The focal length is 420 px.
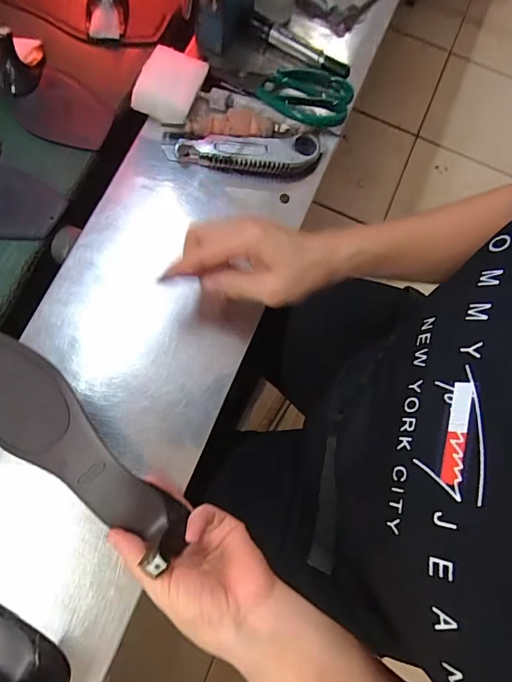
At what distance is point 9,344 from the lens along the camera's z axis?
1.016 feet

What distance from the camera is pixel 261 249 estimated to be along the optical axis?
32.7cm

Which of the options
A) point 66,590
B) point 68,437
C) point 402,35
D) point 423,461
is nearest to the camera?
point 423,461

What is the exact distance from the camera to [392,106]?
60.53 inches

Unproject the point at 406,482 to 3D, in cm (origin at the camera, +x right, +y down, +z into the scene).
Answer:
(8.2, 7.8, 23.3)

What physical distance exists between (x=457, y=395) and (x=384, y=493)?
6.9 cm

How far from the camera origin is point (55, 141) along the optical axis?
461 mm

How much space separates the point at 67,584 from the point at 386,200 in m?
1.489

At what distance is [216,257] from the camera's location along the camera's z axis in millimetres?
337

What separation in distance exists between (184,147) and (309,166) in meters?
0.134

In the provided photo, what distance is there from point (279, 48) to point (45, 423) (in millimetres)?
486

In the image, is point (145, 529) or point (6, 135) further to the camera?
point (6, 135)

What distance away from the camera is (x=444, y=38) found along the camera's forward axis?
1.505m

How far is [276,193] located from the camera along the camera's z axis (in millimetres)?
451

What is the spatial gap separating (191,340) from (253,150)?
0.207 metres

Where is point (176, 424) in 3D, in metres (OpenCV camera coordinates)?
(-0.075, 0.078, 0.384)

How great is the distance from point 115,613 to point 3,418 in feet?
0.618

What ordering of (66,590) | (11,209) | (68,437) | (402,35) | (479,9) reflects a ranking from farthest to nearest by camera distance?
(479,9) > (402,35) > (11,209) > (66,590) > (68,437)

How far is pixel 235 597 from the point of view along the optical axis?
270mm

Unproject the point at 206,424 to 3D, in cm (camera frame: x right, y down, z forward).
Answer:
(-4.7, 7.9, 38.8)

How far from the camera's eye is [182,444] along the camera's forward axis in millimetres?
380

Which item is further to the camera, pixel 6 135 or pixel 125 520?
pixel 6 135
